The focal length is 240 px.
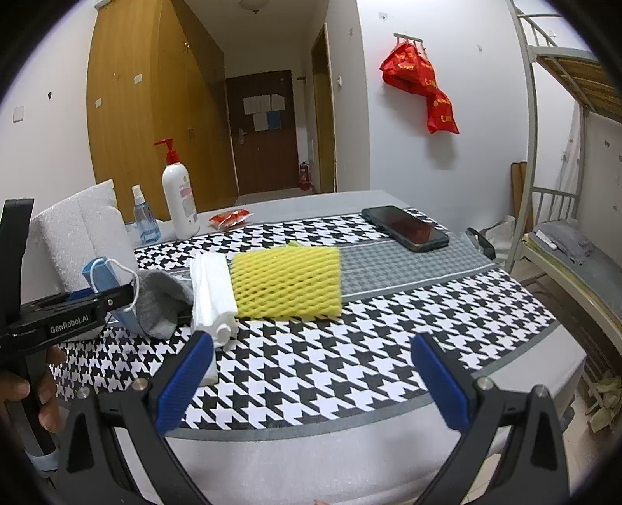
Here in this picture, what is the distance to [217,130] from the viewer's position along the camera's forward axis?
253.5 centimetres

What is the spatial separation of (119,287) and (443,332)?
290 mm

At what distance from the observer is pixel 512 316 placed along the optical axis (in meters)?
0.181

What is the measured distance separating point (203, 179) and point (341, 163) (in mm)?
1301

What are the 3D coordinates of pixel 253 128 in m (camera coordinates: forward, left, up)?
(3.259, 0.924, 2.151)

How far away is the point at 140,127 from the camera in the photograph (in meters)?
1.002

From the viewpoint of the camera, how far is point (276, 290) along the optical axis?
221mm

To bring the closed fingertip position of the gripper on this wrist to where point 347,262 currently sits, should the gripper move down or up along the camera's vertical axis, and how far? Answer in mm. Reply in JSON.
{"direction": "up", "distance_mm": 39}

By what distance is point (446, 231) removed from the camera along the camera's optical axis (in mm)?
359

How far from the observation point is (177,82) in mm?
1219

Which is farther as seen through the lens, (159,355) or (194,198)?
(194,198)

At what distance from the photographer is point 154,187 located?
122.2 cm

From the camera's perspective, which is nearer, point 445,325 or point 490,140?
point 445,325

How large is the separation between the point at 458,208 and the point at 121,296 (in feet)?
6.129

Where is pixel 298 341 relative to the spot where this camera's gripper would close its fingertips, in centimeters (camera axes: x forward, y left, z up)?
(6.6, 1.2, -2.9)

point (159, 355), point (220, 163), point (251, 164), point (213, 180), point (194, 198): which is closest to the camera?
point (159, 355)

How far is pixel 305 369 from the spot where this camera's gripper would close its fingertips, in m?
0.060

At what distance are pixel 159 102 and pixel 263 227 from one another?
1477 millimetres

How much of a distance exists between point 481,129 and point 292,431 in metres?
1.955

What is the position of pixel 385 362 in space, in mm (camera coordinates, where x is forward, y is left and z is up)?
(168, -58, -76)

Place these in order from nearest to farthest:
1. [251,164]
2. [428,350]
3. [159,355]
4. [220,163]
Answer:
[428,350] → [159,355] → [220,163] → [251,164]

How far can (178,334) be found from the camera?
205 millimetres

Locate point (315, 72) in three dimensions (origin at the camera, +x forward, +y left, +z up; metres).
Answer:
(2.078, -0.040, 2.204)

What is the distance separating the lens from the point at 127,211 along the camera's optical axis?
1.256 meters

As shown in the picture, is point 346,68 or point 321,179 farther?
point 321,179

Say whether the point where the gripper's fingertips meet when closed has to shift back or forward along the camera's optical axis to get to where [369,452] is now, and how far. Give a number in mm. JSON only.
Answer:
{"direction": "back", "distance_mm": 21}

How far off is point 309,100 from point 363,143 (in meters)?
2.029
